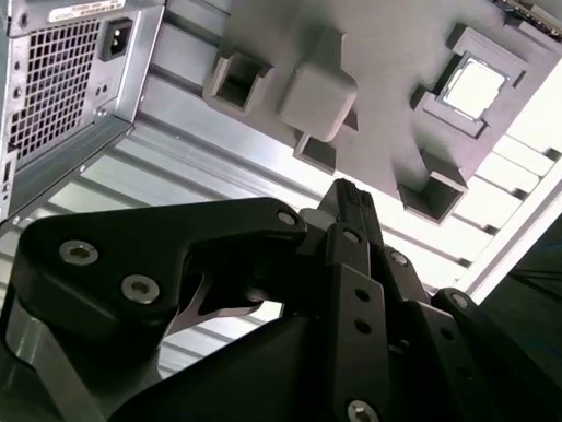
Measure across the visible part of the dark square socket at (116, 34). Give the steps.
Real size ≈ 2.5 cm
Opposite edges: (112, 59), (120, 19)
Size in pixels = √((120 - 112)² + (59 - 19)²) = 41 px
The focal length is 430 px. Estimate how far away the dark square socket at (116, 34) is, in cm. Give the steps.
Depth = focal length × real size / size in pixels = 430 × 2.5 / 41 = 26.2 cm
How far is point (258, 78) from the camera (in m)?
0.280
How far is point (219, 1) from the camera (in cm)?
29.8
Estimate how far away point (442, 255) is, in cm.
40.4
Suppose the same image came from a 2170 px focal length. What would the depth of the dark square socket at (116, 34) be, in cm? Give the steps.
Depth = focal length × real size / size in pixels = 2170 × 2.5 / 41 = 132.3 cm
